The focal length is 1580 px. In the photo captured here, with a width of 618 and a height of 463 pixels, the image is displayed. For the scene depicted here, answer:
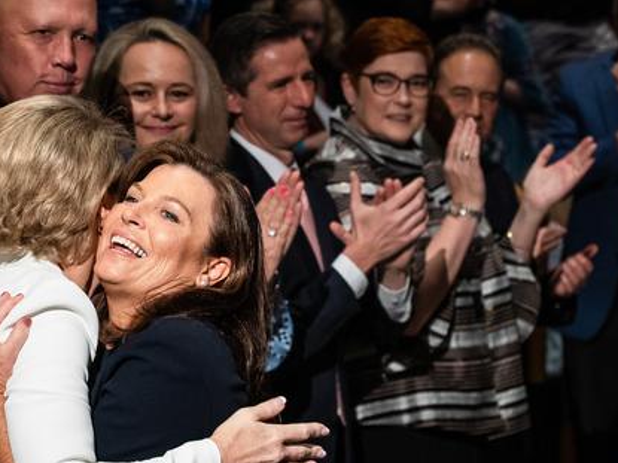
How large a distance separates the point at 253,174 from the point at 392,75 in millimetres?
740

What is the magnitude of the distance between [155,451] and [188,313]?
0.90 ft

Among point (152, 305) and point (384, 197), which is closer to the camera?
point (152, 305)

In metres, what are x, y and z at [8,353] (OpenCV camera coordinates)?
(-0.48, 0.20, 2.53)

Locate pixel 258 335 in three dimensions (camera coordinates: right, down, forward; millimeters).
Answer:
(-90, 185, 2806)

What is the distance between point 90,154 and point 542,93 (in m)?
4.35

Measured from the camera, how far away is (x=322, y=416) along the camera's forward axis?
4.18 metres

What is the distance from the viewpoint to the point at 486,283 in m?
4.82

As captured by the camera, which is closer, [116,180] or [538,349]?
[116,180]

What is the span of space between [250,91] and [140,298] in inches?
77.7

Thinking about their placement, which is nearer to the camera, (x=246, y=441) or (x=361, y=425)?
(x=246, y=441)

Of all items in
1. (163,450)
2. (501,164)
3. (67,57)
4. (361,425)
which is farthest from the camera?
(501,164)

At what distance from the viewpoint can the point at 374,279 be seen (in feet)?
14.8

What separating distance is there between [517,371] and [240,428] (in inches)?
95.4

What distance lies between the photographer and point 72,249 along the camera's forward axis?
2.77 meters

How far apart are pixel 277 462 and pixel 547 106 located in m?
4.47

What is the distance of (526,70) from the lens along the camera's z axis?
273 inches

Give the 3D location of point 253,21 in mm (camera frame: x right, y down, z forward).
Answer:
(-166, -631, 4756)

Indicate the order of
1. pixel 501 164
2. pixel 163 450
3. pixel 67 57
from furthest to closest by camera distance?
pixel 501 164, pixel 67 57, pixel 163 450

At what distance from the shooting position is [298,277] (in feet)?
14.1

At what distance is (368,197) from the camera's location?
465 cm

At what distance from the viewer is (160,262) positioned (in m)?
2.76

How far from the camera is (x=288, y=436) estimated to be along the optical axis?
2.59 metres
